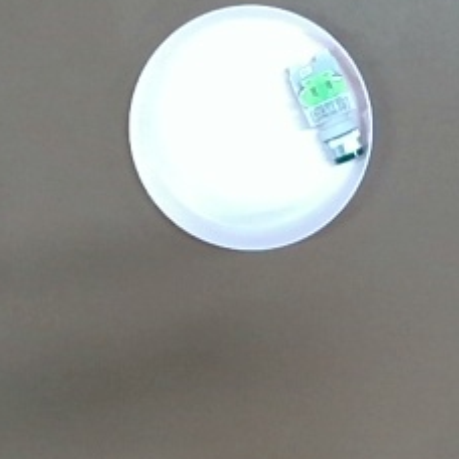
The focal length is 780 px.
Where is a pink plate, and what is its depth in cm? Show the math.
Location: (220, 147)
Edges: (164, 41), (337, 214)
Apparent span = √((337 - 164)² + (214 - 41)²) = 245 px
Physical span ≈ 18.5 cm
Depth = focal length × physical span / apparent span = 780 × 18.5 / 245 = 58.9 cm
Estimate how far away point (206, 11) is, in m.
0.592
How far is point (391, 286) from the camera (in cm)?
62.2
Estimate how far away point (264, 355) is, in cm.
63.6
